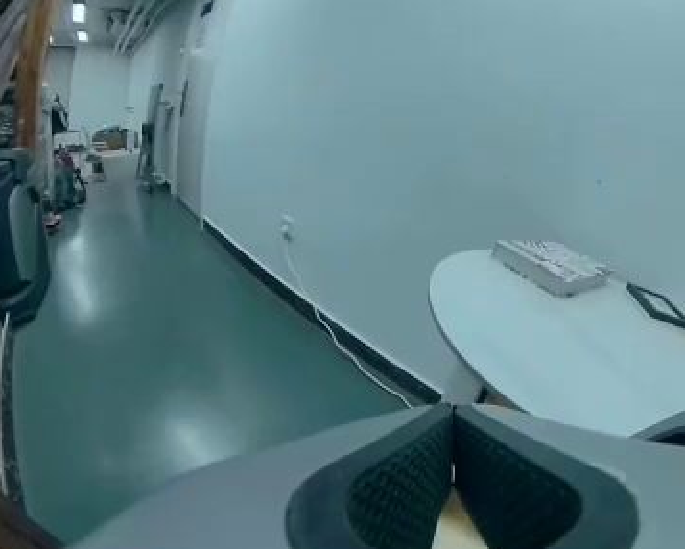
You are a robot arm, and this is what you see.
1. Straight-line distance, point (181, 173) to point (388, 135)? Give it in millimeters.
2467 millimeters
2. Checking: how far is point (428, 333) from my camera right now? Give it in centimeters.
99.7 centimeters
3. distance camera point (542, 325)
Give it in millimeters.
306 millimeters
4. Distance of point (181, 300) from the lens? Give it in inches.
62.0 inches
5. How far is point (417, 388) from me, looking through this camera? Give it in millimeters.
1095 millimeters
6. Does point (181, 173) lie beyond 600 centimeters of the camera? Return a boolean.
False
